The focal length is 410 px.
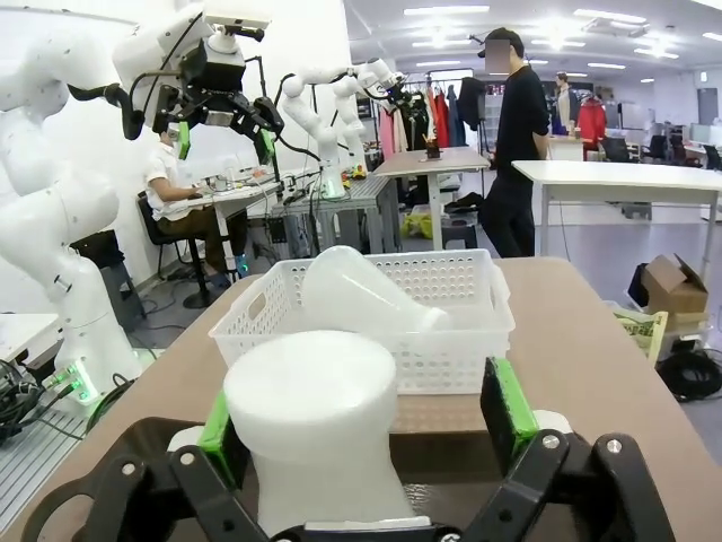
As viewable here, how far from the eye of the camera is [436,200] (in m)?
2.15

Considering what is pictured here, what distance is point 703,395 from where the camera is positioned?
1.28 m

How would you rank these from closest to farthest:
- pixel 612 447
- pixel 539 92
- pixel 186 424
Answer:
pixel 612 447 → pixel 186 424 → pixel 539 92

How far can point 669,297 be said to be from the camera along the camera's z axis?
147.2cm

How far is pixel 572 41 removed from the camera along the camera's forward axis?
4587mm

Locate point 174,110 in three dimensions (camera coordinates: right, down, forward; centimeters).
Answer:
(-20.5, -18.6, 38.8)

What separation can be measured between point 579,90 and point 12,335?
6.58m

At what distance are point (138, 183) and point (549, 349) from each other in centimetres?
358.6

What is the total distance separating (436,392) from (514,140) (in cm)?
194.9

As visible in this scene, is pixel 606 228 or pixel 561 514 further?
pixel 606 228

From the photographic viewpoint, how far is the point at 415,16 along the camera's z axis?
4.62 m

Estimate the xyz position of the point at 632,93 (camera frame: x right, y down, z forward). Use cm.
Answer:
(404.5, -280.8, 473.7)

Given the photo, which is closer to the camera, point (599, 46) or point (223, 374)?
point (223, 374)

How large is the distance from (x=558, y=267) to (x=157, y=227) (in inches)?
121.19

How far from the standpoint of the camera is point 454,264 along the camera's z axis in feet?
1.71

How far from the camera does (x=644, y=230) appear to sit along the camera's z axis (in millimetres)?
3367

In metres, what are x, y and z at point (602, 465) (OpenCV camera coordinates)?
(0.058, 0.044, 0.079)

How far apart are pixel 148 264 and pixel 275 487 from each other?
380.1 centimetres

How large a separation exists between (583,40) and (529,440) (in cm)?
642.5

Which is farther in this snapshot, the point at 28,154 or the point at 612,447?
the point at 28,154

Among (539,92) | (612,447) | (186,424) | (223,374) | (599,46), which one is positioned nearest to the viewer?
(612,447)

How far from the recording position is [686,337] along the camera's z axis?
1.45m

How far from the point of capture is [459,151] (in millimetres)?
2686
